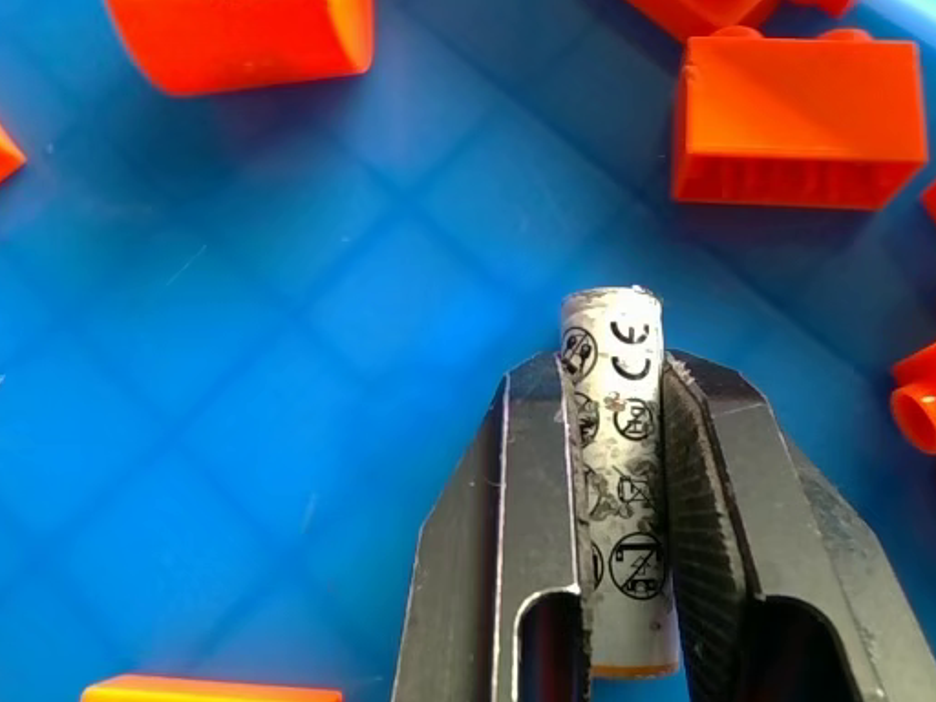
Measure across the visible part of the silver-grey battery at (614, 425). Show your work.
Actual span ≈ 4.7 cm
Endpoints: (607, 287), (627, 673)
Span in pixels = √((627 - 607)² + (673 - 287)²) = 387 px
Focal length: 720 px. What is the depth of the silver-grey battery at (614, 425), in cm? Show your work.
Depth = focal length · actual span / span in pixels = 720 · 4.7 / 387 = 8.7 cm
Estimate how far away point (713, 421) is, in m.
0.073
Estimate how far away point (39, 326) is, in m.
0.119
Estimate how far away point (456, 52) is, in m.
0.130
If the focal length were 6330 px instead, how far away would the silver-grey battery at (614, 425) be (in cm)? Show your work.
Depth = focal length · actual span / span in pixels = 6330 · 4.7 / 387 = 76.9 cm
